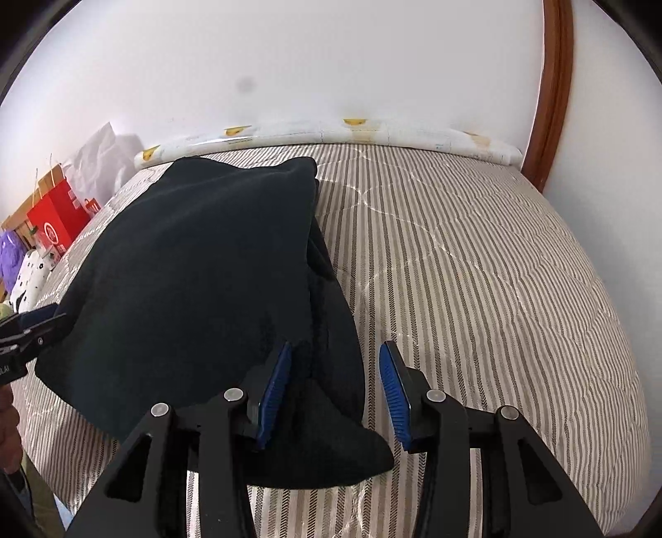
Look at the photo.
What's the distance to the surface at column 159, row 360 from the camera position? 3.8 inches
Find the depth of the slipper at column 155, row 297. not found
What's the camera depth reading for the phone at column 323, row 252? not in this picture
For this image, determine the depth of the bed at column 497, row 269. 8.5 inches
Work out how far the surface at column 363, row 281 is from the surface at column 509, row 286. 5.7 inches
